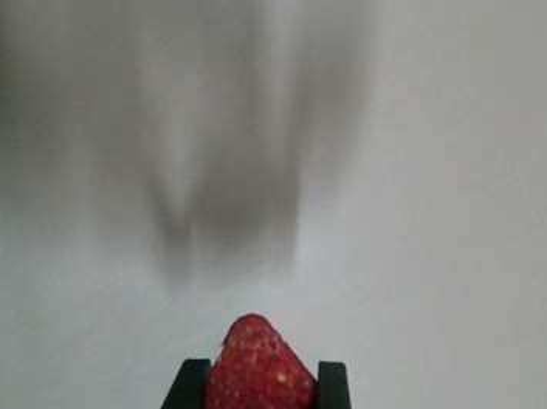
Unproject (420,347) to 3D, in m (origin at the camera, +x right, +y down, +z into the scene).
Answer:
(0.053, 0.051, 0.213)

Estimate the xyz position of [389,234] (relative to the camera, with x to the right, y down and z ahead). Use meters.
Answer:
(0.038, 0.010, 0.194)

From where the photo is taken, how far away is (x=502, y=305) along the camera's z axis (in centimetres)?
21.1

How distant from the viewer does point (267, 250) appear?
0.19 m

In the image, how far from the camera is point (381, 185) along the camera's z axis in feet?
0.61

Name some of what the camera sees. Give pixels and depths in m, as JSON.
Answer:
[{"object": "red strawberry", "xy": [261, 395], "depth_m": 0.135}]

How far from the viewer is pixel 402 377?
0.711 feet

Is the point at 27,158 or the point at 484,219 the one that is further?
the point at 484,219

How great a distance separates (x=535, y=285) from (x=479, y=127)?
0.07 metres

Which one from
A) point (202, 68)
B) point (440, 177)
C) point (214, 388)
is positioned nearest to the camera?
point (214, 388)

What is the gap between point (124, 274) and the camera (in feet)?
0.62

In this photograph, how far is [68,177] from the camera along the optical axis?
17.4 cm

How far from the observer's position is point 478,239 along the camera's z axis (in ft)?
0.65

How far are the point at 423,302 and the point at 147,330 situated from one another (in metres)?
0.09

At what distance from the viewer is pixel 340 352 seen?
20.9 cm

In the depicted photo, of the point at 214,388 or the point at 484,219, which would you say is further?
the point at 484,219

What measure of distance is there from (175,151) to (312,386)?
0.08 m

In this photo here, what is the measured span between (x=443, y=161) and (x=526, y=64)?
0.126 feet
